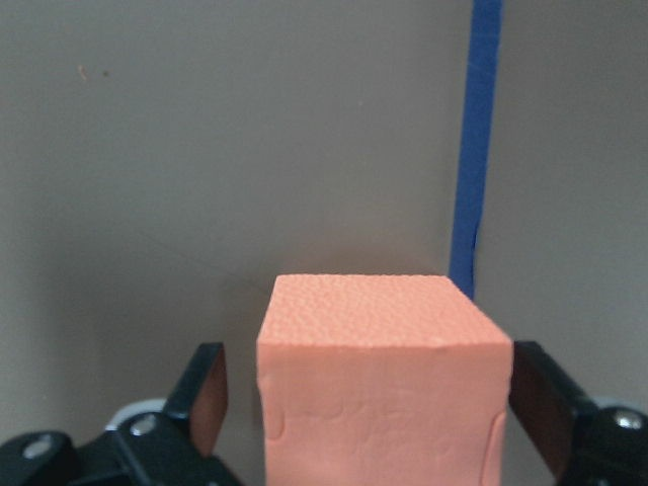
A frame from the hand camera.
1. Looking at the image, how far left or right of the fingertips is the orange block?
Estimate: 0.002 metres to the right.
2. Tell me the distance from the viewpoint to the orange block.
0.110 metres or so.
